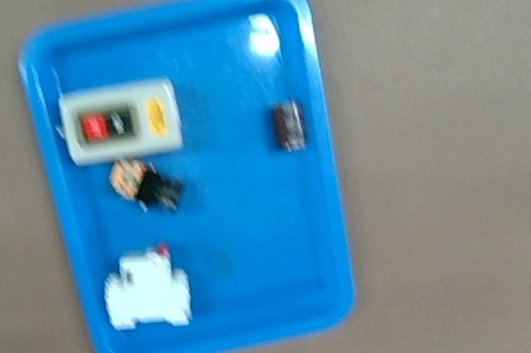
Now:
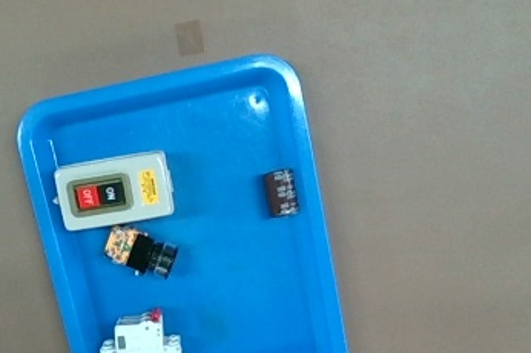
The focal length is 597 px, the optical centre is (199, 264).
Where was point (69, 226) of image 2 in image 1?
[76, 159]
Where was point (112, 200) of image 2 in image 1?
[120, 131]
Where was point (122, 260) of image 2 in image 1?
[129, 195]
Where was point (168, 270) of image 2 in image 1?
[176, 206]
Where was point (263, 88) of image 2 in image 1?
[272, 17]
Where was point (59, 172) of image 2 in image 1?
[64, 102]
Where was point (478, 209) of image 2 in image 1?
[485, 144]
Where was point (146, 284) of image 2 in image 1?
[153, 219]
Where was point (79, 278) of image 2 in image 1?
[84, 213]
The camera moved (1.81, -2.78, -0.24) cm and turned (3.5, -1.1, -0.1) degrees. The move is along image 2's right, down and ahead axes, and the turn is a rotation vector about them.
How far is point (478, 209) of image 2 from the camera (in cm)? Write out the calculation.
In image 1: (485, 144)
Lens distortion: small
With the camera's turn undone = (485, 144) rotated by (-3.5, 1.1, 0.1) degrees = (496, 181)
Shift in y = 181 - 209 = -28 px
Pixels from centre = 181 - 264 = -83 px
Depth = (focal length × move down - pixels from centre × move ahead) / shift = (597 × (-2.78) - (-83) × (-0.24)) / (-28) = (-1659.66 - 19.92) / (-28) = -1679.58 / (-28) = 60.0 cm
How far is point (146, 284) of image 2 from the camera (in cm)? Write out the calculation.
In image 1: (153, 219)
Lens distortion: small
With the camera's turn undone = (153, 219) rotated by (-3.5, 1.1, 0.1) degrees = (165, 256)
Shift in y = 256 - 284 = -28 px
Pixels from centre = 256 - 264 = -8 px
Depth = (focal length × move down - pixels from centre × move ahead) / shift = (597 × (-2.78) - (-8) × (-0.24)) / (-28) = (-1659.66 - 1.92) / (-28) = -1661.58 / (-28) = 59.3 cm
